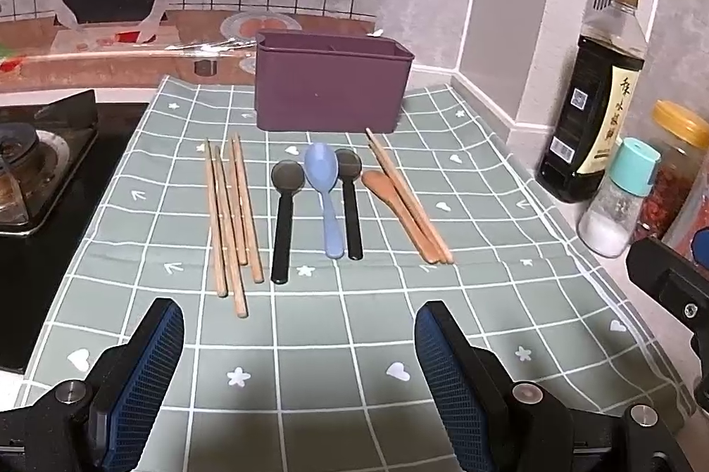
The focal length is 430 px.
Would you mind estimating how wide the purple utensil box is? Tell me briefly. Something like 18.3 cm.
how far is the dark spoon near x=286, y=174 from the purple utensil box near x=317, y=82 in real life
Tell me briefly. It comes to 12.9 cm.
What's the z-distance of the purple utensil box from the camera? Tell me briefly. The purple utensil box sits about 49.7 cm away.
